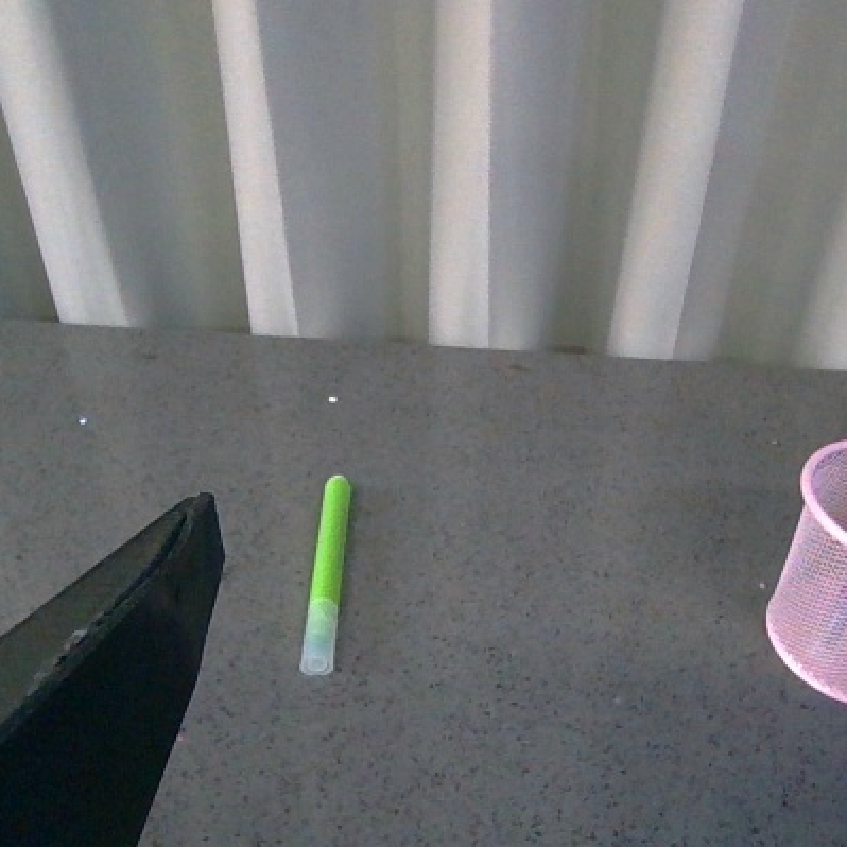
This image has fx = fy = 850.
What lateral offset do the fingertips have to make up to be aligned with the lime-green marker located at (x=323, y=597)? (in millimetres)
Looks like 88mm left.
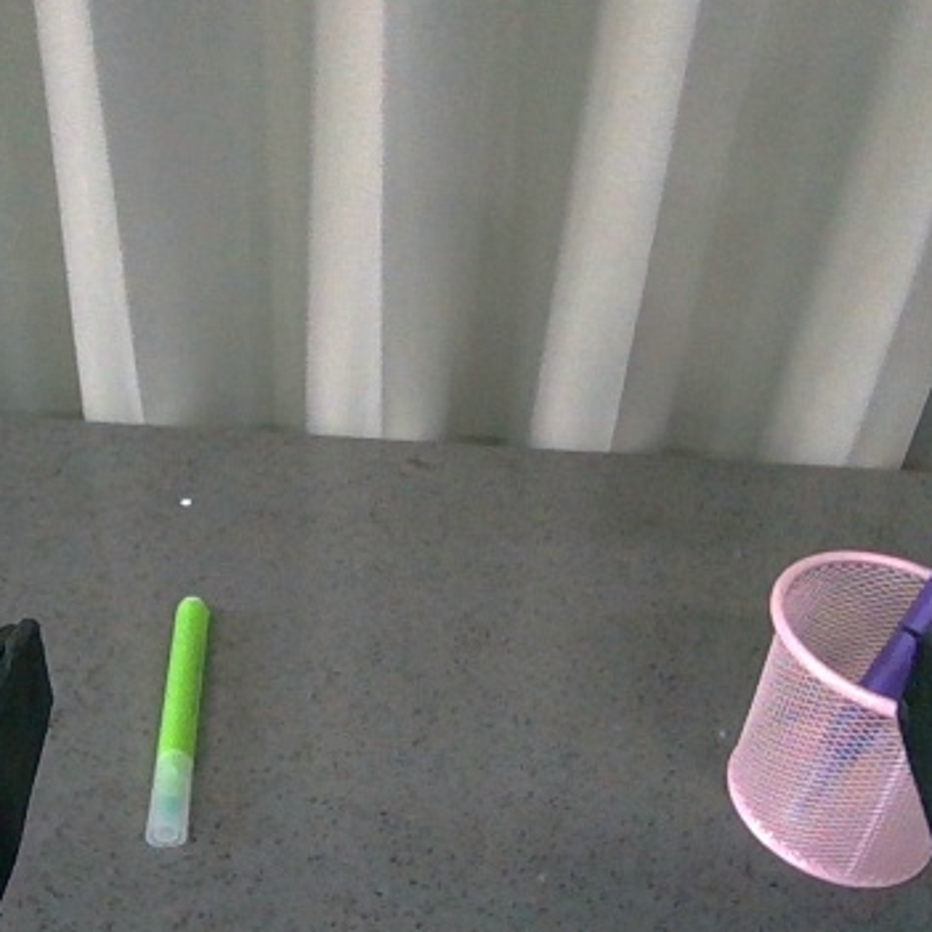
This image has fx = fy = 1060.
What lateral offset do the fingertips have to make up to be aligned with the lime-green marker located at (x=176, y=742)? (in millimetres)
Looks like 89mm left.
